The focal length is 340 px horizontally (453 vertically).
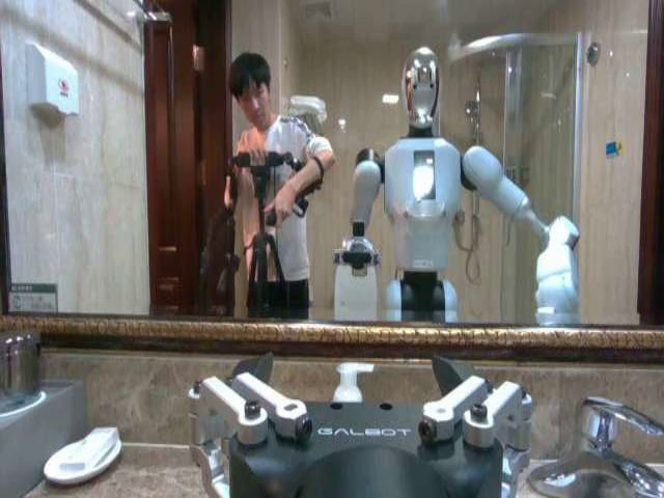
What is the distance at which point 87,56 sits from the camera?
0.91m

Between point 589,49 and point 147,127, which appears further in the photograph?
point 589,49

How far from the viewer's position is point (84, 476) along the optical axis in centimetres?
49.4

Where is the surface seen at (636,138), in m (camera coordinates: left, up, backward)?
(-1.517, 0.431, -1.667)

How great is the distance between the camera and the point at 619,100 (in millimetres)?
1745

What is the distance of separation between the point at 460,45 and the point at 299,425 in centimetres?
250.8

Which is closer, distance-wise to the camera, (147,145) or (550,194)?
(147,145)

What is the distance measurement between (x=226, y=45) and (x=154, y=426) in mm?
1638

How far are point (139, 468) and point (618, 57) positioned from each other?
2.40 metres

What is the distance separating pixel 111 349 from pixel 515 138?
2.39 m

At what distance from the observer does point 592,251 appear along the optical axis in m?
1.95

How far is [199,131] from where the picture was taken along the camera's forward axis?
5.940ft

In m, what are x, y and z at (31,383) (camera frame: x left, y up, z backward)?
(0.484, -0.156, -0.540)

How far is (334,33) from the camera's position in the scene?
2.42 m

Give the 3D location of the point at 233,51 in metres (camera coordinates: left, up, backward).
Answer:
(0.546, 0.831, -1.841)

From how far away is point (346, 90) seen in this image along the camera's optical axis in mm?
2439

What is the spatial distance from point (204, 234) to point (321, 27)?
1.40m

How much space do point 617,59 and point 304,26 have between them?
1.86 metres

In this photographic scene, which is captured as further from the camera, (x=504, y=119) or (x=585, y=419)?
(x=504, y=119)

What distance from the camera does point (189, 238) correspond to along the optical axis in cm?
180.3

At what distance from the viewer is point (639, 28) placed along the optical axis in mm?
1631

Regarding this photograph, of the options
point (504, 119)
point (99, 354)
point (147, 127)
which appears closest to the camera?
point (99, 354)

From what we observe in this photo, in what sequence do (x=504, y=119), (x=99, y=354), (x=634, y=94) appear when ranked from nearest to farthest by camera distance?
(x=99, y=354), (x=634, y=94), (x=504, y=119)
